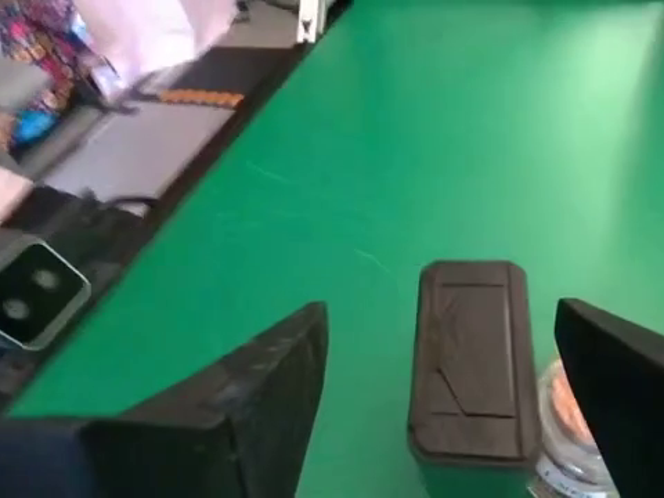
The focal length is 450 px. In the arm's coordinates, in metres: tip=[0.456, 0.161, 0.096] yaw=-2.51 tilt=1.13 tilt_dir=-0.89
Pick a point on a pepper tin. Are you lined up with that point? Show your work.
Pepper tin: at (472, 356)
Where the gripper would land if lowered straight down: (446, 370)
Gap right in the image ≈ 0.008 m
Gap up in the image ≈ 0.004 m
Image right, in the arm's axes = (cos(yaw), sin(yaw)) = (cos(-2.51), sin(-2.51)) = (-0.807, -0.590)
Image up, in the arm's axes = (-sin(yaw), cos(yaw)) = (0.590, -0.807)
Move = gap right × image right + gap up × image up = 0.008 × (-0.807, -0.590) + 0.004 × (0.590, -0.807) = (-0.004, -0.008) m
Target = tip + move = (0.456, 0.161) + (-0.004, -0.008) = (0.452, 0.153) m
Length of the move = √((-0.004)² + (-0.008)²) = 0.009 m
Lined up (within 0.02 m)? 0.009 < 0.02, so yes
